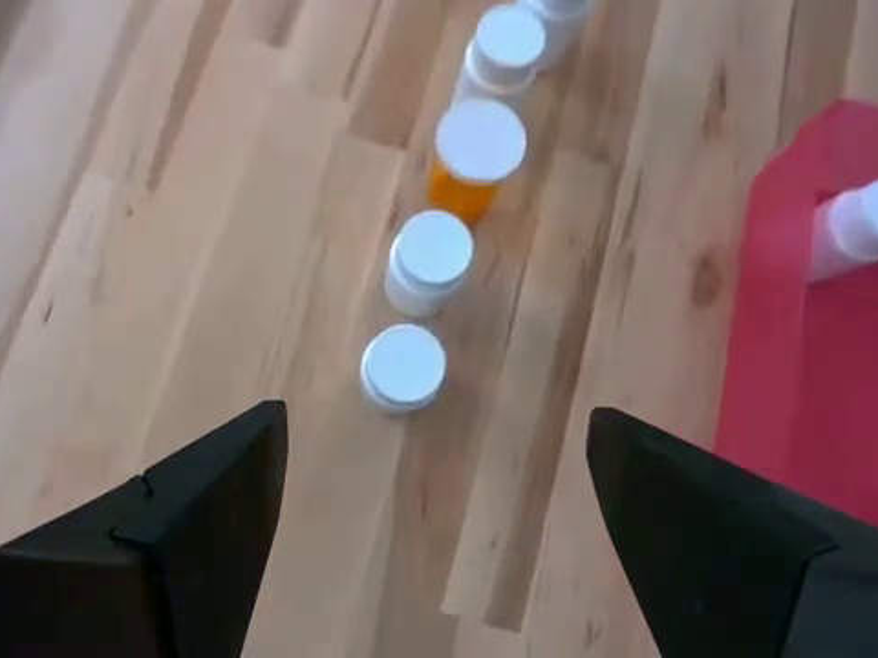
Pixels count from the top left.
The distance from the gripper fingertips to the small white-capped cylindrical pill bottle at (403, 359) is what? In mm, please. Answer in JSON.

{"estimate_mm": 158}

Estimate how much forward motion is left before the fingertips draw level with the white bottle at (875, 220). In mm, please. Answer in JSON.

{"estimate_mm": 199}

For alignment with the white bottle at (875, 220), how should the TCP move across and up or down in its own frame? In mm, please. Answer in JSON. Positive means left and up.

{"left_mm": -230, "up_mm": 9}

